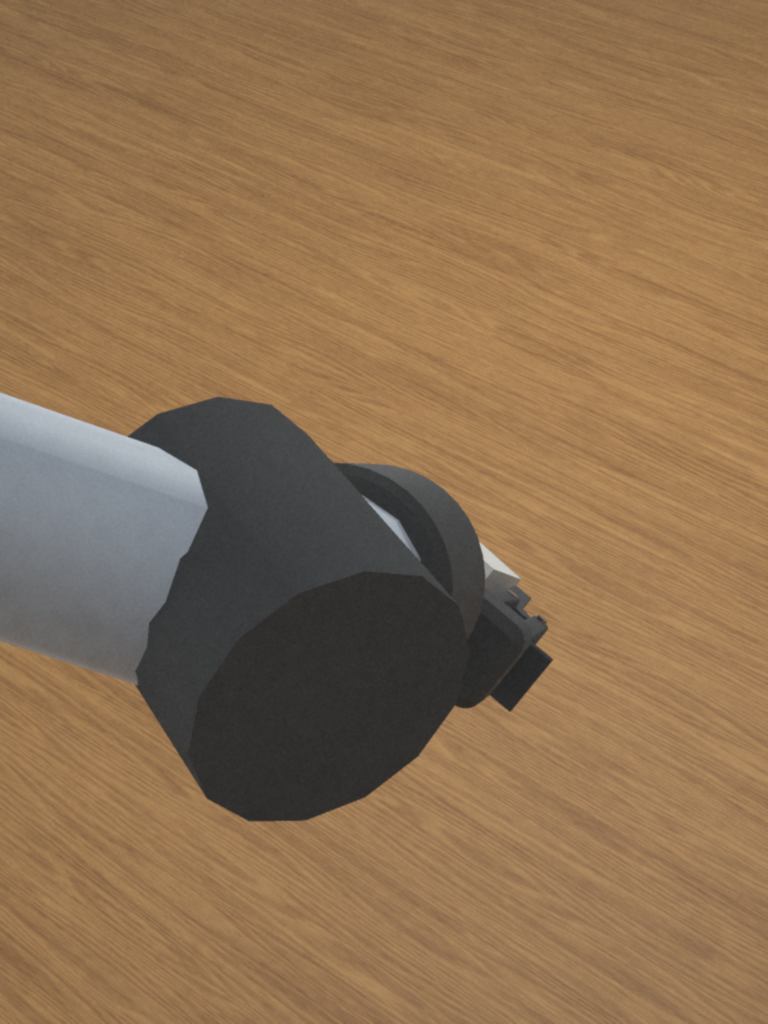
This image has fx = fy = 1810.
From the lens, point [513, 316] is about 2.8 meters away.
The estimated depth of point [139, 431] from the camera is 0.5 meters.
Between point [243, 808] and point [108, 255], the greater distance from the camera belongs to point [108, 255].
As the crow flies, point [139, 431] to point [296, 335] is 2.3 meters.
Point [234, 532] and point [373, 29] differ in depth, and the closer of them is point [234, 532].
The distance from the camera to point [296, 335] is 2.8 meters.
